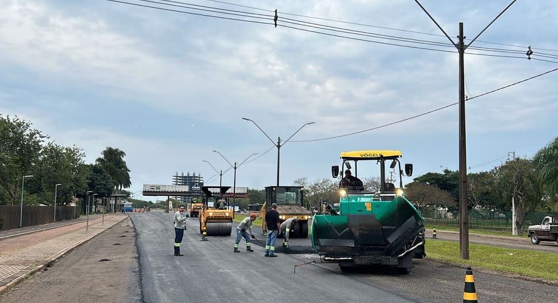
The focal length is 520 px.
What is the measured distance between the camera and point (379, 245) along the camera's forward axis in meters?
12.3

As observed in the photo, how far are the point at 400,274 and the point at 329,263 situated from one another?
8.95ft

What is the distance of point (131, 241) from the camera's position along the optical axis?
2469 centimetres

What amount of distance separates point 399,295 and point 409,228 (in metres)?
3.00

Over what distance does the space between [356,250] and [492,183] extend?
40940mm

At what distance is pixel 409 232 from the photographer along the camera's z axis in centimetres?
1221

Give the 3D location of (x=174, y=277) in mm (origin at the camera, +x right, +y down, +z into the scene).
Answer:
(-2415, 2916, 11914)

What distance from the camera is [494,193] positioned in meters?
58.6

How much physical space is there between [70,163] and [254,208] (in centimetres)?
3840

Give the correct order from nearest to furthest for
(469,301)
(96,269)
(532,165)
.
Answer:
(469,301) → (96,269) → (532,165)

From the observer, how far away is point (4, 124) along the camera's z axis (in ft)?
137

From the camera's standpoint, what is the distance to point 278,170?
1497 inches

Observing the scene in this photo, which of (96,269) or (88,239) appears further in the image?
(88,239)

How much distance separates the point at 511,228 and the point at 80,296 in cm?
4660

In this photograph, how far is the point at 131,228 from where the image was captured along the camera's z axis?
38294 millimetres

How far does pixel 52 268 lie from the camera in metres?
14.3

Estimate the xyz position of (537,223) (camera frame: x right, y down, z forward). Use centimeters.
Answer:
(2241, 626, 4533)

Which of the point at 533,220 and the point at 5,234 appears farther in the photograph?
the point at 533,220

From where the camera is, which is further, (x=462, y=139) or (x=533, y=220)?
(x=533, y=220)

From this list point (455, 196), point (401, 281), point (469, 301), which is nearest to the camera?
point (469, 301)

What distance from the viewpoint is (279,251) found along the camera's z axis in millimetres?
18687

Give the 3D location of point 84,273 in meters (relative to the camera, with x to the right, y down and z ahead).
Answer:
(-5.00, 3.13, 13.19)

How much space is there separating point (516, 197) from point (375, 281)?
3570cm
